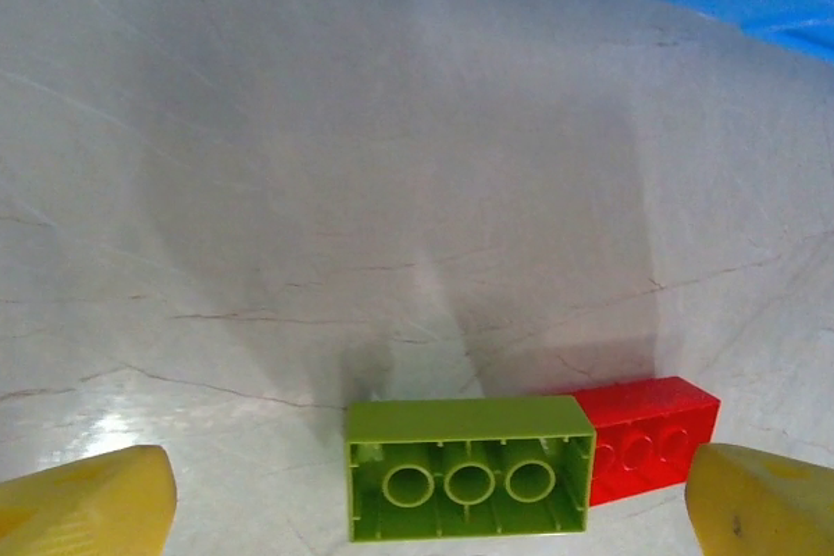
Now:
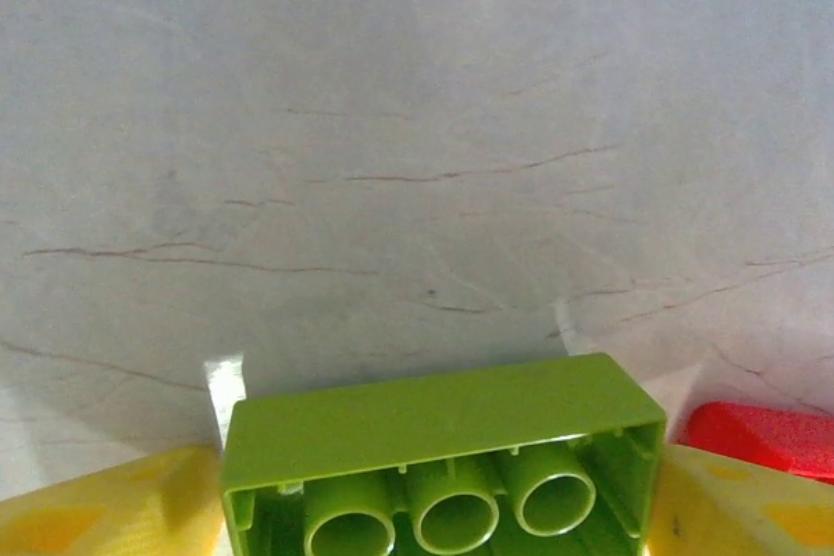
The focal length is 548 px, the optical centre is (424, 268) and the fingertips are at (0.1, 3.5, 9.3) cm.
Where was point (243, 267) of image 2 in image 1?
[292, 322]
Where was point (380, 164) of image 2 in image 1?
[371, 261]
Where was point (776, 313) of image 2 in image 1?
[592, 334]
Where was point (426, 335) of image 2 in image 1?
[393, 358]
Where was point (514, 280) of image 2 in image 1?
[444, 323]
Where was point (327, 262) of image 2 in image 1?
[339, 316]
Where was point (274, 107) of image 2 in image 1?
[317, 232]
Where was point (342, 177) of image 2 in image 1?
[350, 268]
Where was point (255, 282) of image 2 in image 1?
[297, 330]
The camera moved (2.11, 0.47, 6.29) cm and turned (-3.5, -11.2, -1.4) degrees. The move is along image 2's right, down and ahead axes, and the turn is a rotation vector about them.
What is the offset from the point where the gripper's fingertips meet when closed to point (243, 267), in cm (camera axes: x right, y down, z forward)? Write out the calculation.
In image 1: (292, 322)
Lens distortion: small
Without the rotation = (292, 322) rotated by (3.5, 11.2, 1.4) degrees = (401, 285)
Shift in x = 401 - 243 = 158 px
Pixels from centre = 401 - 424 = -23 px
Depth = (focal length * move right - pixels from centre * move ahead) / shift = (548 * 2.11 - (-23) * 6.29) / 158 = (1156.28 - (-144.67)) / 158 = 1300.95 / 158 = 8.2 cm
Right of the camera = (x - centre x) * depth / focal length = (243 - 424) * 8.2 / 548 = -2.7 cm
Down from the camera = (y - centre y) * depth / focal length = (267 - 268) * 8.2 / 548 = 0.0 cm
Offset = (right, down, depth) - fingertips = (-2.7, 0.0, 8.2) - (0.1, 3.5, 9.3) = (-2.8, -3.5, -1.1) cm
Between the fingers? no
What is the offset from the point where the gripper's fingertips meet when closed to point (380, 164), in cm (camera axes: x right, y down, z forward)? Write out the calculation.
In image 1: (371, 261)
Lens distortion: small
Without the rotation = (371, 261) rotated by (3.5, 11.2, 1.4) degrees = (479, 227)
Shift in x = 479 - 380 = 99 px
Pixels from centre = 479 - 424 = 55 px
Depth = (focal length * move right - pixels from centre * move ahead) / shift = (548 * 2.11 - 55 * 6.29) / 99 = (1156.28 - 345.95) / 99 = 810.33 / 99 = 8.2 cm
Right of the camera = (x - centre x) * depth / focal length = (380 - 424) * 8.2 / 548 = -0.7 cm
Down from the camera = (y - centre y) * depth / focal length = (164 - 268) * 8.2 / 548 = -1.6 cm
Offset = (right, down, depth) - fingertips = (-0.7, -1.6, 8.2) - (0.1, 3.5, 9.3) = (-0.8, -5.1, -1.1) cm
Between the fingers? no
